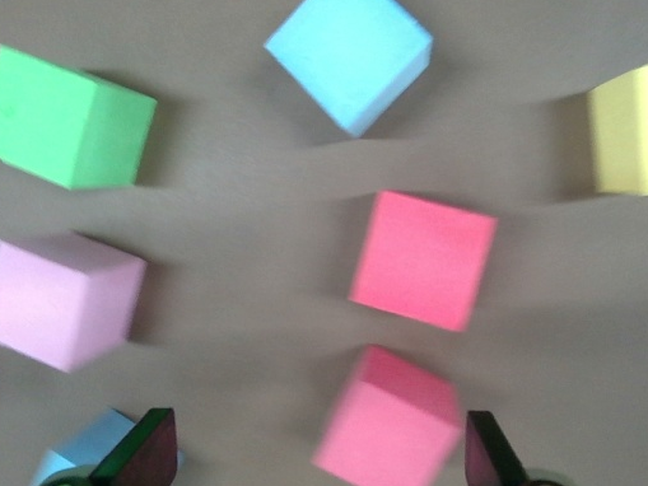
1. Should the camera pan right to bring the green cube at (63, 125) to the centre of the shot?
no
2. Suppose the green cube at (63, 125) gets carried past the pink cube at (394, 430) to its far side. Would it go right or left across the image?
right
